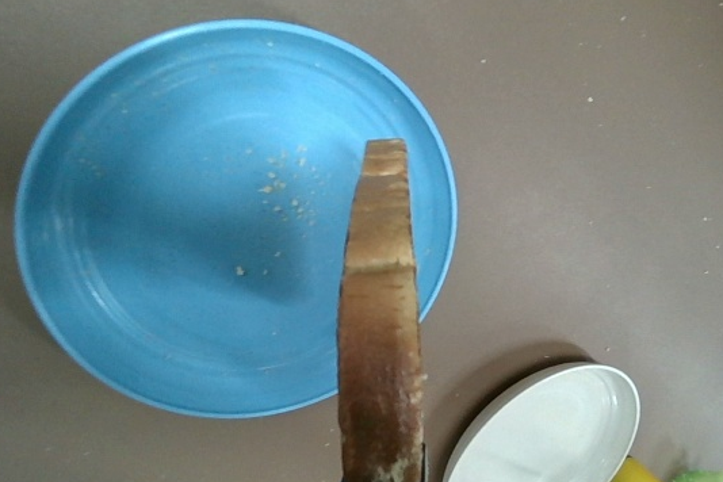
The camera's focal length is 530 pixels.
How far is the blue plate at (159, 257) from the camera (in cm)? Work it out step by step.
Actual span ≈ 18.8 cm
Opposite edges: (69, 352), (399, 77)
Span in pixels = √((399 − 69)² + (352 − 77)²) = 430 px
Depth = focal length × actual span ÷ span in pixels = 530 × 18.8 ÷ 430 = 23.2 cm
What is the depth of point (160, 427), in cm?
29.0
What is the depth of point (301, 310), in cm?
28.8
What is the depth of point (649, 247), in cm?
40.8
